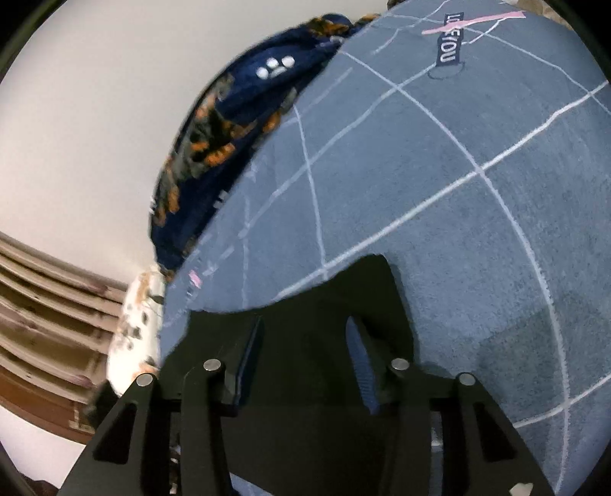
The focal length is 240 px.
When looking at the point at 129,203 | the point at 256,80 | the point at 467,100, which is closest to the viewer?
the point at 467,100

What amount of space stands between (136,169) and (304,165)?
61.9 cm

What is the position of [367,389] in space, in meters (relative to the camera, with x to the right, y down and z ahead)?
(0.023, 0.047, 0.073)

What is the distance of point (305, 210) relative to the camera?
21.0 cm

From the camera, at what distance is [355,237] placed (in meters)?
0.155

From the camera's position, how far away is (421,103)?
134mm

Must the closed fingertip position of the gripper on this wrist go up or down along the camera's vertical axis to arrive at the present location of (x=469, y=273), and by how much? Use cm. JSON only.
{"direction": "up", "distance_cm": 3.0}

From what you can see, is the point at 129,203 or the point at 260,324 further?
the point at 129,203

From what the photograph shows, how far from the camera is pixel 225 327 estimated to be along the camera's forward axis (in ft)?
0.868

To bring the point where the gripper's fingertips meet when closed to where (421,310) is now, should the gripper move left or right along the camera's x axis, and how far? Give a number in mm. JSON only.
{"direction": "right", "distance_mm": 57}

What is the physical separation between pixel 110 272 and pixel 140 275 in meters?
0.260

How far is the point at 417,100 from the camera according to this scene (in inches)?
5.44

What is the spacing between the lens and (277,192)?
0.880 ft

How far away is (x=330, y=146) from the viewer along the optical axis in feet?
0.689

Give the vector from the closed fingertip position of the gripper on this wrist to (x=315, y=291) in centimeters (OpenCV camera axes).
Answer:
(0.6, -1.3, 3.7)

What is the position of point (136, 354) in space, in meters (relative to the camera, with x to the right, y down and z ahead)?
(-0.655, 0.371, 0.684)

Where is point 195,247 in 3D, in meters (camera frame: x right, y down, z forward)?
(-0.274, -0.030, 0.545)

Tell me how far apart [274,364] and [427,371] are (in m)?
0.117

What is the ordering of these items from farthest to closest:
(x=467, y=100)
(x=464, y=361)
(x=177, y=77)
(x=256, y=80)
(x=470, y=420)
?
(x=177, y=77)
(x=256, y=80)
(x=467, y=100)
(x=464, y=361)
(x=470, y=420)

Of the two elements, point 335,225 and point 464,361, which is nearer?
point 464,361

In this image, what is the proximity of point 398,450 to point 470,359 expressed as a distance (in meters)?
0.061

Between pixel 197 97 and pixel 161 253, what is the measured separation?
1.460 ft

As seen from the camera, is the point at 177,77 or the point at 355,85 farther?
the point at 177,77

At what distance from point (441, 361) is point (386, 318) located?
3.8cm

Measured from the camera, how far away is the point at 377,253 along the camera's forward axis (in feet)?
0.449

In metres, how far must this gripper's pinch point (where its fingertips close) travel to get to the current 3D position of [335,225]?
0.080

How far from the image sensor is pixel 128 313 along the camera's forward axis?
0.816 metres
